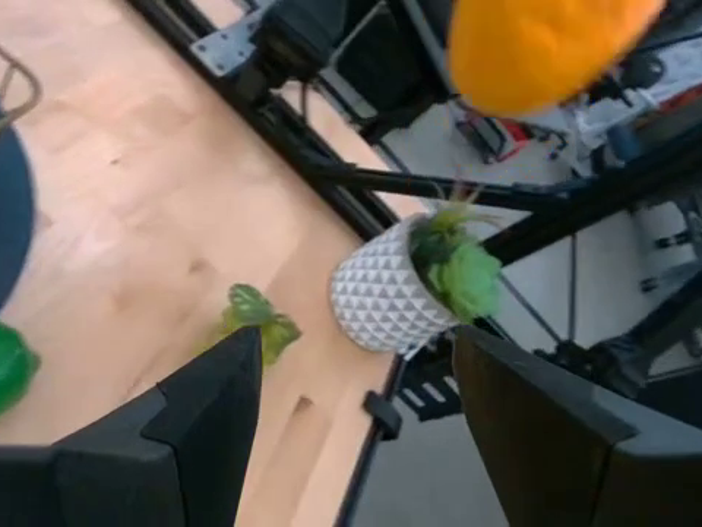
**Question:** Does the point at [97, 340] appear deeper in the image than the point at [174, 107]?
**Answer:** nope

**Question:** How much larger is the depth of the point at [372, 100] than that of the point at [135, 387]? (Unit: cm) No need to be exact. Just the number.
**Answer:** 184

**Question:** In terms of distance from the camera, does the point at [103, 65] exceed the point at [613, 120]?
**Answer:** nope

